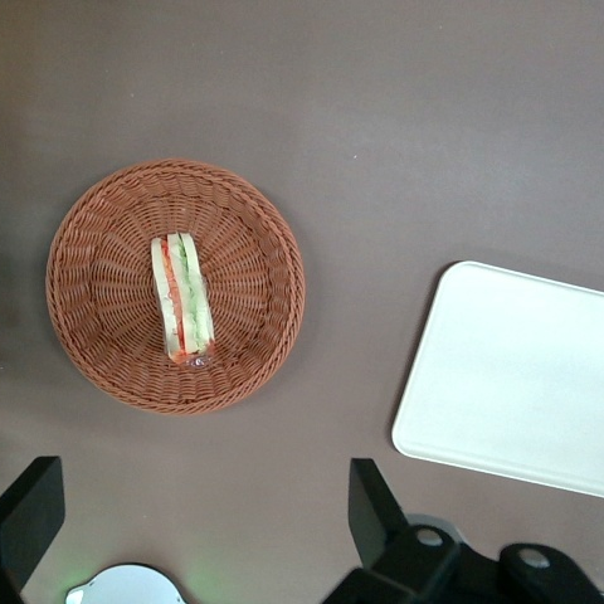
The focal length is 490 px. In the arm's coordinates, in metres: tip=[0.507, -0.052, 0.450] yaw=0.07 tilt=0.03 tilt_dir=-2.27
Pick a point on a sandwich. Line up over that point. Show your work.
Sandwich: pixel (174, 254)
Spot straight below the gripper: (241, 285)
Gap right in the picture ≈ -0.073 m
Gap up in the picture ≈ 0.040 m
Picture right, in the arm's axes = (cos(yaw), sin(yaw)) = (cos(0.07), sin(0.07)) = (0.998, 0.070)
Picture up, in the arm's axes = (-sin(yaw), cos(yaw)) = (-0.070, 0.998)
Move = gap right * picture right + gap up * picture up = -0.073 * (0.998, 0.070) + 0.040 * (-0.070, 0.998) = (-0.076, 0.035) m
Goal = tip + move = (0.507, -0.052) + (-0.076, 0.035) = (0.431, -0.017) m
Length of the move = sqrt((-0.076)^2 + 0.035^2) = 0.084 m
Lined up to begin with (within 0.02 m)? 0.084 >= 0.02, so no
